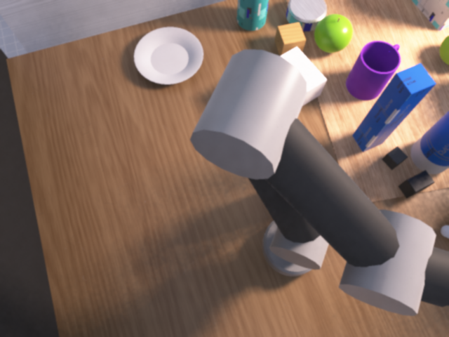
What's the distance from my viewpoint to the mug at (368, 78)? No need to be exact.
762 millimeters
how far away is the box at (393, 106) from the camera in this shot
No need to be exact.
635 millimeters
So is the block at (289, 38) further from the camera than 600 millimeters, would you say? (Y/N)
Y
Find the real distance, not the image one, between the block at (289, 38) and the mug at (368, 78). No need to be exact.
182 millimeters
